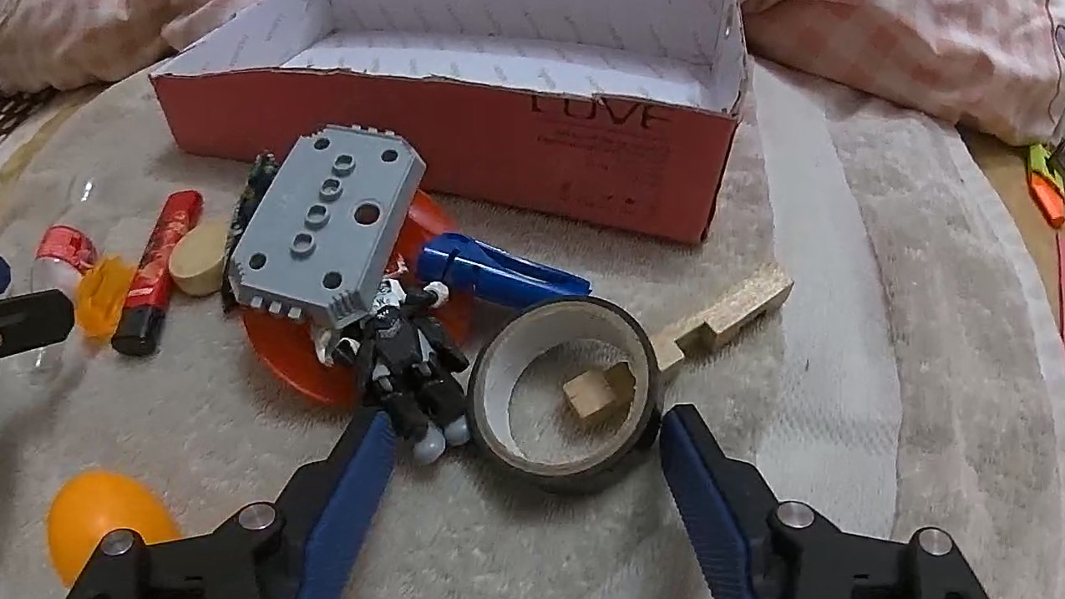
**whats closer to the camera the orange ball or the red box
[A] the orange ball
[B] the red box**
A

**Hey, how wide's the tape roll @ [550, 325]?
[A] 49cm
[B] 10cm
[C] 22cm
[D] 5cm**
D

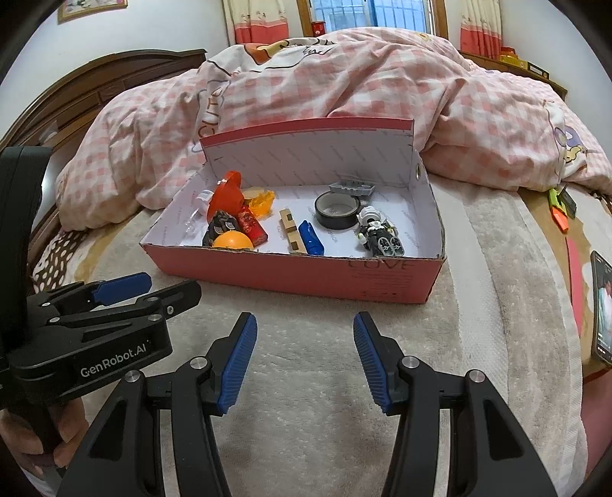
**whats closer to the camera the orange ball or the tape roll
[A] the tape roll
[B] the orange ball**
B

